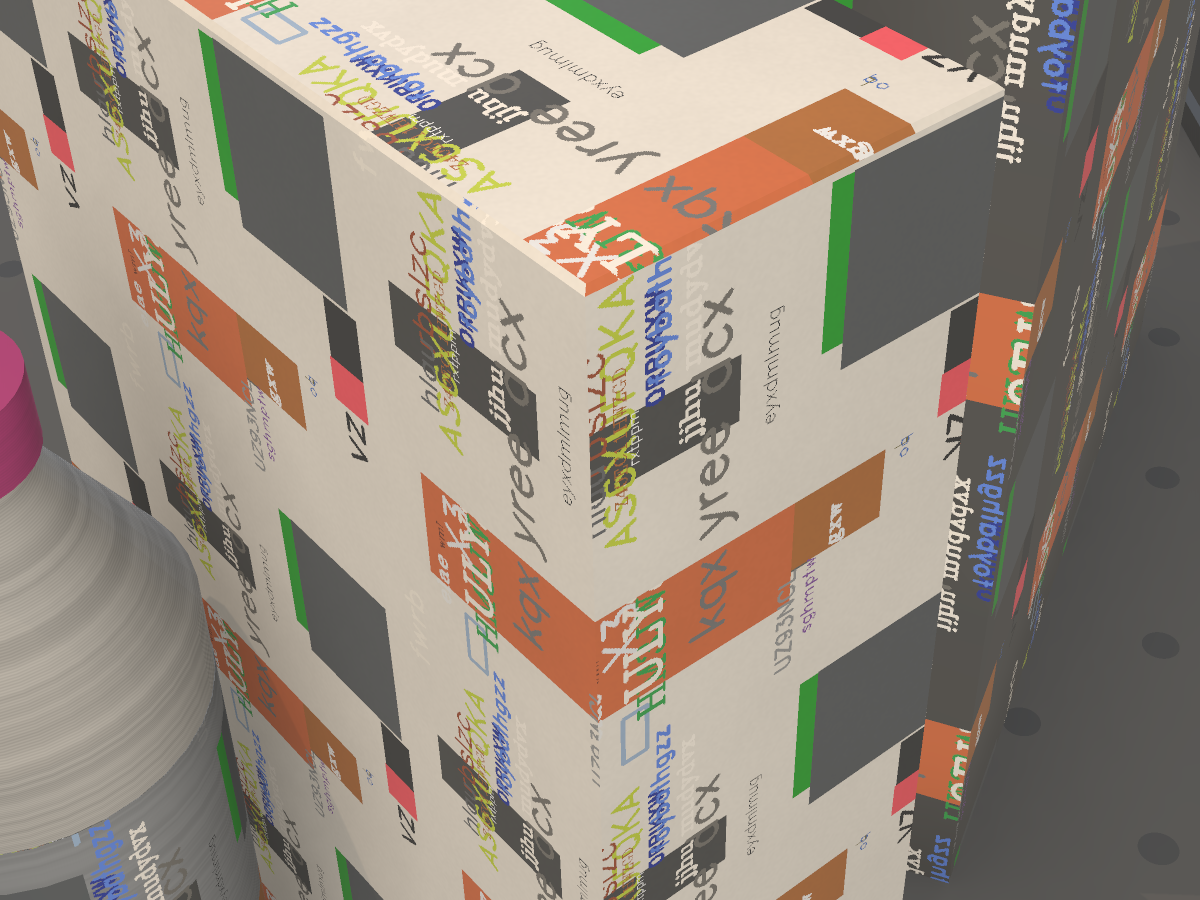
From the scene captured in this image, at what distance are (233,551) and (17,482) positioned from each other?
0.147 ft

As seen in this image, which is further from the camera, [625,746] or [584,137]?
[625,746]

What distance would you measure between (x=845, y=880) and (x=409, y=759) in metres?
0.068

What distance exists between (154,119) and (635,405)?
9.1 centimetres

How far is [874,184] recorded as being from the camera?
0.709 feet

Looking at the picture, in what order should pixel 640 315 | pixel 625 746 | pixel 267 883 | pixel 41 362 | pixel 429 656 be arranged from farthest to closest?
1. pixel 41 362
2. pixel 267 883
3. pixel 429 656
4. pixel 625 746
5. pixel 640 315

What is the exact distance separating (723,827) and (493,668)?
0.133 ft

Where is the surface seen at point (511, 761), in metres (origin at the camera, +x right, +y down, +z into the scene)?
(-0.012, 0.041, 0.261)

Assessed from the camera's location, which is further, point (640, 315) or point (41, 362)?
point (41, 362)

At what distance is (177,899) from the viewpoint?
31.8 cm

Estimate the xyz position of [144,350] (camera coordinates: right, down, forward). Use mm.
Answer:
(-70, -15, 307)

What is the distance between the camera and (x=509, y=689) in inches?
9.89

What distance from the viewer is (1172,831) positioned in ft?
1.335

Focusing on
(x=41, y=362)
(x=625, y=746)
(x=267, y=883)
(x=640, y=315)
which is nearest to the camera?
(x=640, y=315)

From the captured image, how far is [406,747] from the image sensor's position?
0.290m

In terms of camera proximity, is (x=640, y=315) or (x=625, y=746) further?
(x=625, y=746)

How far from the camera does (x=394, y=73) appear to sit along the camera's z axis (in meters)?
0.227

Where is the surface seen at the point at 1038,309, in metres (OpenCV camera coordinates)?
(0.068, -0.022, 0.311)

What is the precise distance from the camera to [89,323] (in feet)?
1.059

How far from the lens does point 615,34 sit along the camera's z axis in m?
0.233

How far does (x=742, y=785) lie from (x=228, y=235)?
0.099 m

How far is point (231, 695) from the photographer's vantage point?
0.350 m

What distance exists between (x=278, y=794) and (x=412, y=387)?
0.461ft
